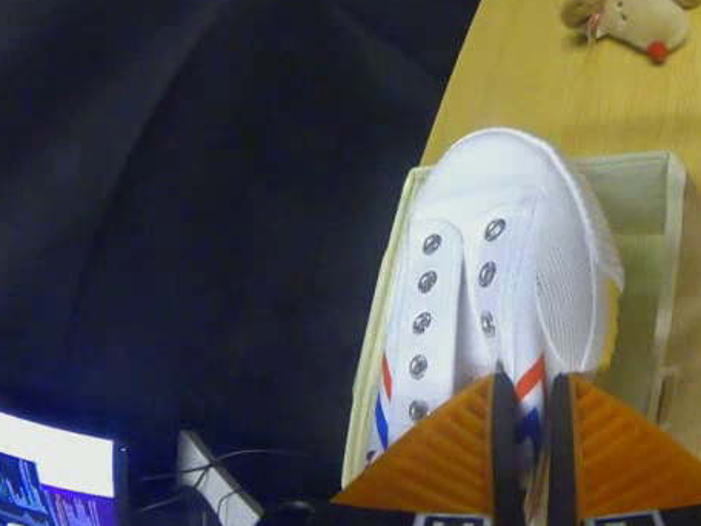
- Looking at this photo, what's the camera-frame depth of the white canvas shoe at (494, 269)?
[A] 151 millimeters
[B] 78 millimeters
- [A]
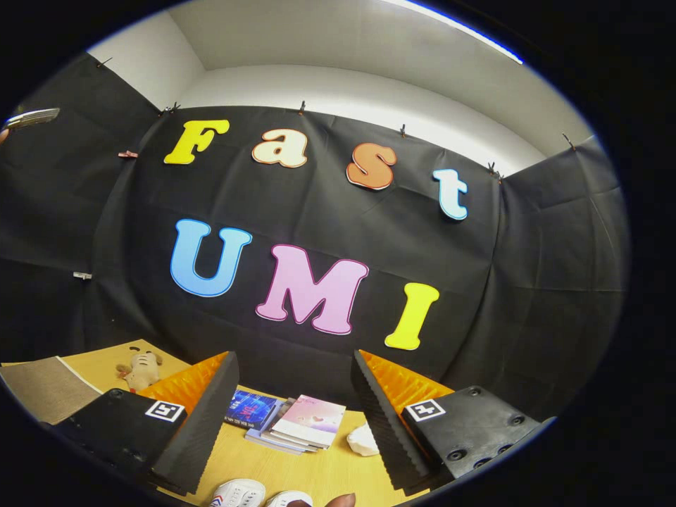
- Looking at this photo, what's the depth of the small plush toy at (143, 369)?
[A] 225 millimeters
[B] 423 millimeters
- [B]
